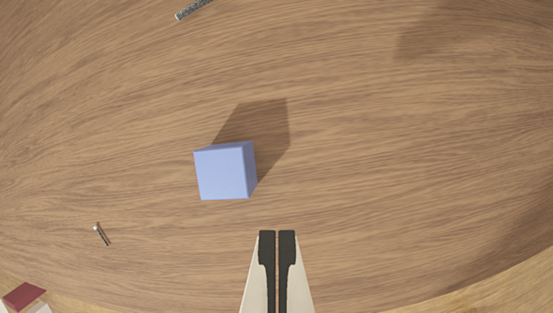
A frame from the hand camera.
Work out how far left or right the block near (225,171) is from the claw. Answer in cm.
Left 3 centimeters.
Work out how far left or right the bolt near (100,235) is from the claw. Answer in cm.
Left 20 centimeters.
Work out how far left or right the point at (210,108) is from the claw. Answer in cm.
Left 5 centimeters.
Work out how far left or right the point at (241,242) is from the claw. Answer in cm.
Left 3 centimeters.
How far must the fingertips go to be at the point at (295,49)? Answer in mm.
147 millimeters.
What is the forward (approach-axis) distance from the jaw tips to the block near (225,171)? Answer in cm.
7 centimeters.
